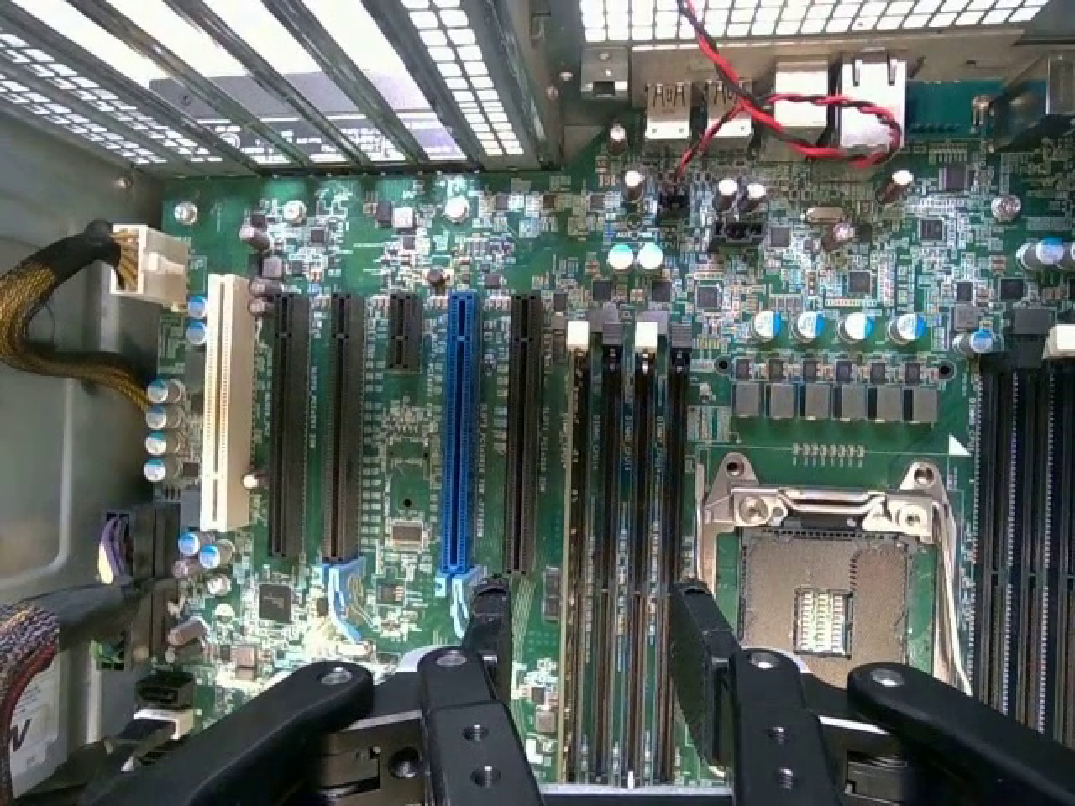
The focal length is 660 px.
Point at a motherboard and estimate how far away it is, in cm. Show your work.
Position in the image: (595, 382)
Endpoints: (155, 457), (1048, 427)
Apparent span = √((1048 − 155)² + (457 − 427)²) = 894 px
True span ≈ 28.9 cm
Distance = focal length × true span ÷ apparent span = 660 × 28.9 ÷ 894 = 21.3 cm
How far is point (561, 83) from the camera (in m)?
0.198
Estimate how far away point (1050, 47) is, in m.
0.172
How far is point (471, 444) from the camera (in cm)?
21.6
